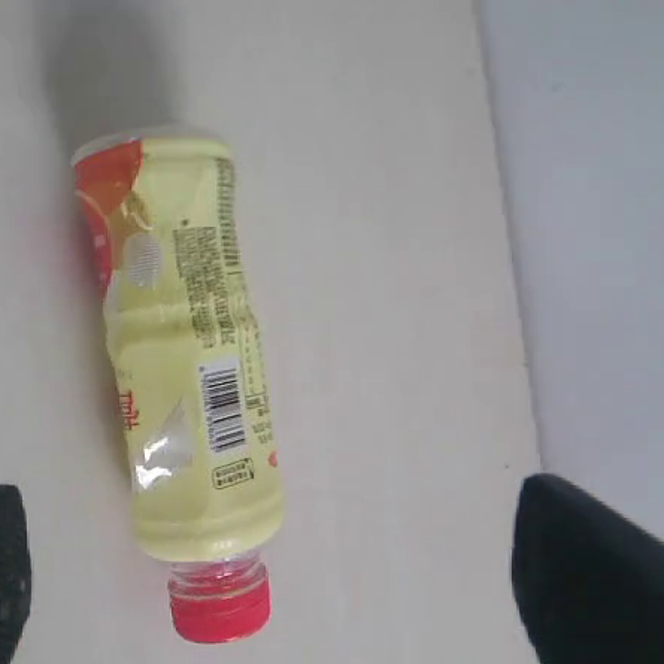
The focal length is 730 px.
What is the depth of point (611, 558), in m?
0.09
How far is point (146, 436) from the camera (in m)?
0.28
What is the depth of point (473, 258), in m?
0.44
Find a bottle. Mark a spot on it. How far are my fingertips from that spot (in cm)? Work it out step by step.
Where the fingertips would meet: at (273, 535), depth ≈ 12.0 cm
Bottle: at (184, 375), depth ≈ 27.1 cm
Forward = object depth - fingertip depth = 27.1 - 12.0 = 15.1 cm
Right of the fingertips ≈ -3.1 cm
Down from the fingertips ≈ -1.7 cm
Straight-line distance = sqrt(forward^2 + right^2 + down^2) = sqrt(15.1^2 + (-3.1)^2 + (-1.7)^2) = 15.5 cm
